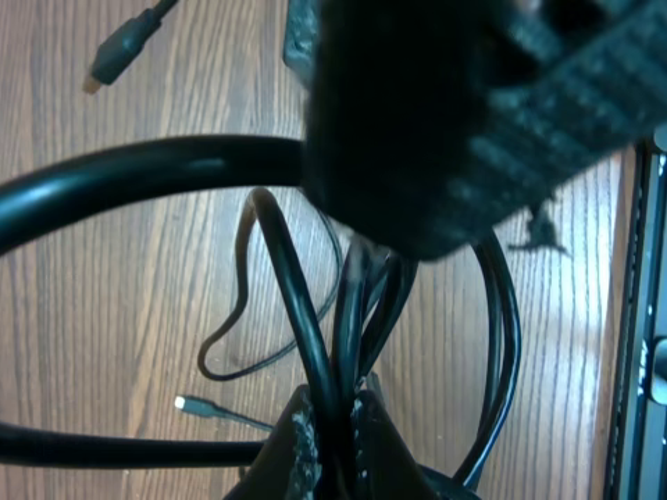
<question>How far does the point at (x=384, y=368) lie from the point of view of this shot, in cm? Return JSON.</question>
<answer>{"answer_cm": 34.4}</answer>
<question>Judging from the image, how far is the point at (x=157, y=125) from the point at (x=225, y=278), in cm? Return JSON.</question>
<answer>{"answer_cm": 13.6}</answer>
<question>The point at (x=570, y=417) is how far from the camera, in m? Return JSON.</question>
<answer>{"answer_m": 0.331}</answer>
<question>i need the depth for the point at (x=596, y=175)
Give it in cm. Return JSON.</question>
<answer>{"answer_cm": 33.3}</answer>
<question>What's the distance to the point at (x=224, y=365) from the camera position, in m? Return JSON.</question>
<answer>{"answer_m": 0.357}</answer>
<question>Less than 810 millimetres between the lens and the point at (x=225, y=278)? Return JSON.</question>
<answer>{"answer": true}</answer>
